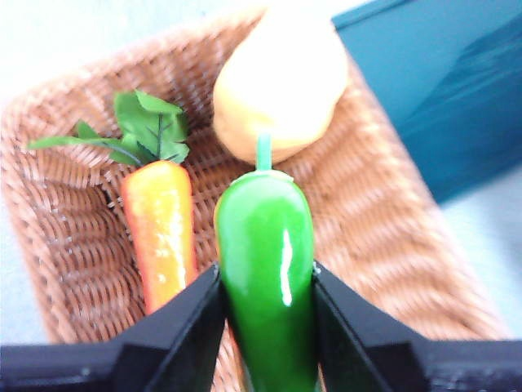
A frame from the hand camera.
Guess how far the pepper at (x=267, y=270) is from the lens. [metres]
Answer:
The depth is 0.100 metres.
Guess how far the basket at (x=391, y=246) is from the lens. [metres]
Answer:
The depth is 0.214 metres.
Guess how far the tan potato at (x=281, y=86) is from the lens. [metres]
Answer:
The depth is 0.191 metres.
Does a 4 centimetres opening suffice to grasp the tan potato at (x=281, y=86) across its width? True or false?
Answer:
false
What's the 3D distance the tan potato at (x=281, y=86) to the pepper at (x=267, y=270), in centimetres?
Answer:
11.9 centimetres or so.
